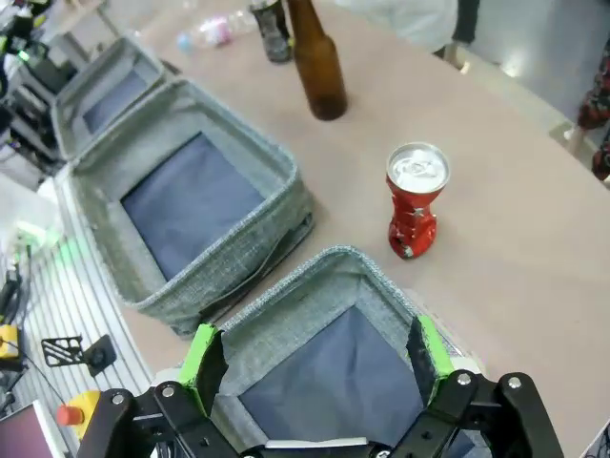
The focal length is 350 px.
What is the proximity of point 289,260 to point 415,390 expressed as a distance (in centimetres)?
19.7

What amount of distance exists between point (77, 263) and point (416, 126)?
0.719 m

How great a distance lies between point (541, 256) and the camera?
328 millimetres

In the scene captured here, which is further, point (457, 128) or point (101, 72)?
point (101, 72)

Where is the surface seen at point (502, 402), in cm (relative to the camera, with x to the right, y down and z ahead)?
(5.8, 4.9, 8.3)

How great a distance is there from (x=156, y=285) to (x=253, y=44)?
0.456 meters

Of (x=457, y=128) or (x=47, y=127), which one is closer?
(x=457, y=128)

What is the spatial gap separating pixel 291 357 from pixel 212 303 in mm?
99

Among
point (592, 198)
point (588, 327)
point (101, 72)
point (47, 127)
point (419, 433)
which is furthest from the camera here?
point (47, 127)

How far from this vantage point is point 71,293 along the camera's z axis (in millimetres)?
625

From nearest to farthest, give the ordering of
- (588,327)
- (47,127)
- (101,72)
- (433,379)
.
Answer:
(433,379) < (588,327) < (101,72) < (47,127)

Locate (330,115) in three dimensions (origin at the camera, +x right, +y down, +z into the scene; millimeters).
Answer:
(32, -163, 449)

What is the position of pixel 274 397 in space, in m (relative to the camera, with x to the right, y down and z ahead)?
(-0.034, 0.168, 0.334)

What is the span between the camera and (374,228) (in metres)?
0.387

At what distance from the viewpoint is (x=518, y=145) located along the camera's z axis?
1.250 ft

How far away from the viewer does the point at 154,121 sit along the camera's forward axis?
0.464 meters

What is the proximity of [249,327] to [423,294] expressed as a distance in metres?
0.182

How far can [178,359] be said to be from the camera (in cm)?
38.1

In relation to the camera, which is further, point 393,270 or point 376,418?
point 393,270

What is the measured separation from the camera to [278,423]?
322 mm

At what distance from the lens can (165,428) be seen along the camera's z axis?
9.0 cm

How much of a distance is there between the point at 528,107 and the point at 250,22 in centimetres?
143.5

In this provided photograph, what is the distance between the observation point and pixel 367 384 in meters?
0.320
